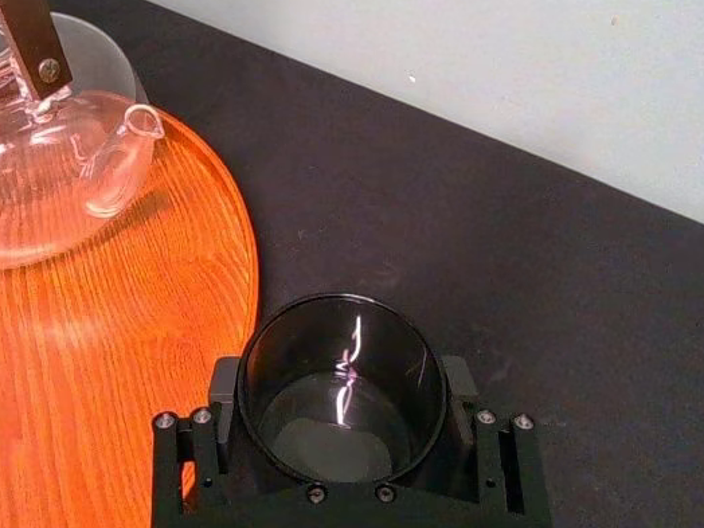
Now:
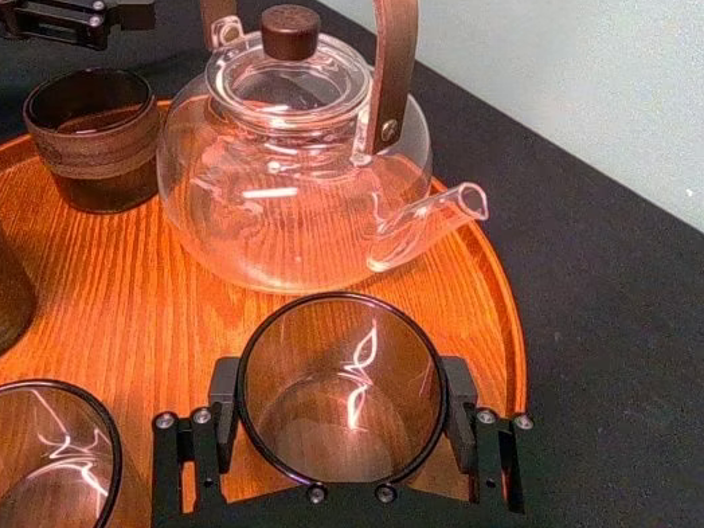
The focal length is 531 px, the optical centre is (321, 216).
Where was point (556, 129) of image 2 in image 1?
[298, 45]
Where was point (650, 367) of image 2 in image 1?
[382, 238]
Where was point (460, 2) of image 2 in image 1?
out of view
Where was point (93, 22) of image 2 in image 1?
out of view
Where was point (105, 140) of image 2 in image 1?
out of view
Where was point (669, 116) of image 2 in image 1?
[376, 12]
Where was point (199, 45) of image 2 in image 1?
out of view
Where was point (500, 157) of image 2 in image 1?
[247, 83]
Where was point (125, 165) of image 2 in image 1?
out of view
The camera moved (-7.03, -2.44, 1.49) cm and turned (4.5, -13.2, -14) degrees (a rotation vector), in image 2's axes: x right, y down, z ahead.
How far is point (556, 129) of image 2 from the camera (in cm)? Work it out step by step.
Same point in image 1: (298, 45)
Lens distortion: small
Without the rotation = (298, 45) rotated by (-4.5, 13.2, 14) degrees = (457, 101)
Parallax in x = 457 - 556 = -99 px
Pixels from centre = 457 - 321 = 136 px
Depth = (focal length · move right - pixels from centre · move ahead) / parallax = (531 · (-7.03) - 136 · 1.49) / (-99) = (-3732.93 - 202.64) / (-99) = -3935.57 / (-99) = 39.8 cm
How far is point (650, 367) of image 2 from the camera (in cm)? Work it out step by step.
Same point in image 1: (382, 238)
Lens distortion: small
Without the rotation = (382, 238) rotated by (-4.5, 13.2, 14) degrees = (498, 313)
Parallax in x = 498 - 650 = -152 px
Pixels from centre = 498 - 321 = 177 px
Depth = (focal length · move right - pixels from centre · move ahead) / parallax = (531 · (-7.03) - 177 · 1.49) / (-152) = (-3732.93 - 263.73) / (-152) = -3996.66 / (-152) = 26.3 cm
